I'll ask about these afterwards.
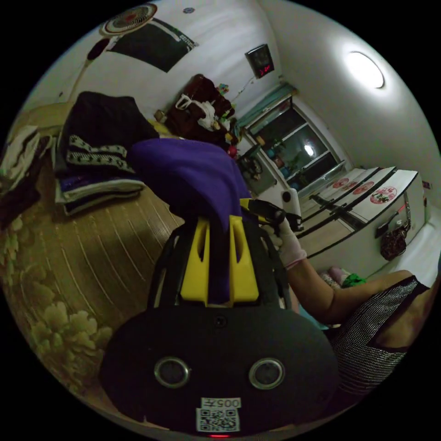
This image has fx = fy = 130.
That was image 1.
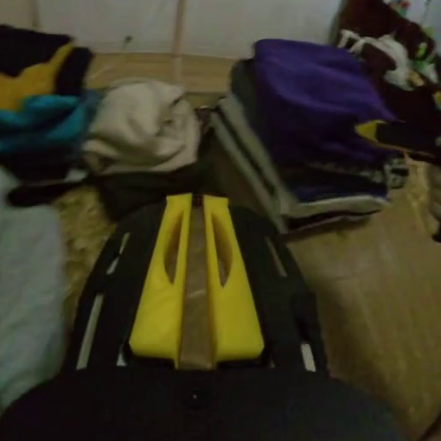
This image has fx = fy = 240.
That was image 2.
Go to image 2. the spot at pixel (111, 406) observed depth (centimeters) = 4.3
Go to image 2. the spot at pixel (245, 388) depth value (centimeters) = 5.0
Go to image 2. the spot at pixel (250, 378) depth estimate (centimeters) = 5.2
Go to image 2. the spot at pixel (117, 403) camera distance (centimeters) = 4.4
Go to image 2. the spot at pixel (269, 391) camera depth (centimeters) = 4.9
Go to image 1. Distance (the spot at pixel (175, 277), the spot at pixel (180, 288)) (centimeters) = 0.8
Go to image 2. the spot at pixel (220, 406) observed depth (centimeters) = 4.6
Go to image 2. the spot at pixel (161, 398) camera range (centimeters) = 4.6
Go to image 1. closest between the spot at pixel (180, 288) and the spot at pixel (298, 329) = spot at pixel (298, 329)
